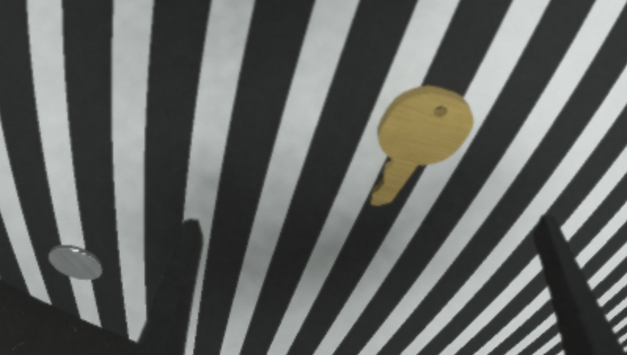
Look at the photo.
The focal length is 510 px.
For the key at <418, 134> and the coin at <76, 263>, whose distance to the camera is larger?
coin
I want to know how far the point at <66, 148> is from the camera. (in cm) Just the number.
14.3
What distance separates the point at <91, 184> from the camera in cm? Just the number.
15.5
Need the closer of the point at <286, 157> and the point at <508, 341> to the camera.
point at <286, 157>
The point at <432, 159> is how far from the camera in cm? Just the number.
14.7
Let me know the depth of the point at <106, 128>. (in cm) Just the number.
13.8
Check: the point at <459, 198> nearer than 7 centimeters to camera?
no
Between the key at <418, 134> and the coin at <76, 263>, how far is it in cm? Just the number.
14.0
